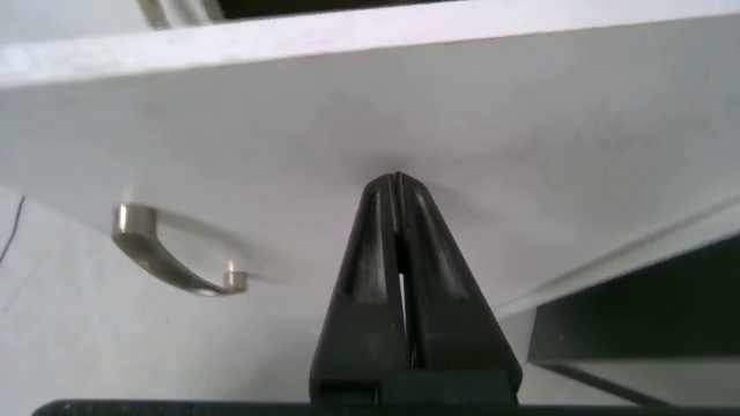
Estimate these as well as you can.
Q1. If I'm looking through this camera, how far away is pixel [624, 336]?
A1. Depth: 53.7 centimetres.

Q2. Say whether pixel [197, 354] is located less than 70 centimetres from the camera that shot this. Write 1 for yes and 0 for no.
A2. 0

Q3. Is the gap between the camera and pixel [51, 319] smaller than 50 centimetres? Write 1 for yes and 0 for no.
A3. 0

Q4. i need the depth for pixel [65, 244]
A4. 103.6 centimetres from the camera.

